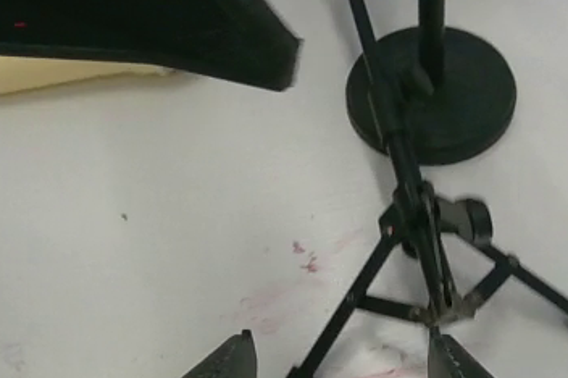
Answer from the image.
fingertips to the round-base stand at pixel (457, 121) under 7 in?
nope
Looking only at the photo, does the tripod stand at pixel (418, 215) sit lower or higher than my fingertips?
In the photo, the tripod stand at pixel (418, 215) appears higher than the fingertips.
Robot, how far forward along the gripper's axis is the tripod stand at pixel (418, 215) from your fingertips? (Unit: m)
It's 0.143 m.
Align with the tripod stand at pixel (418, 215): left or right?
Right, judging by the image.
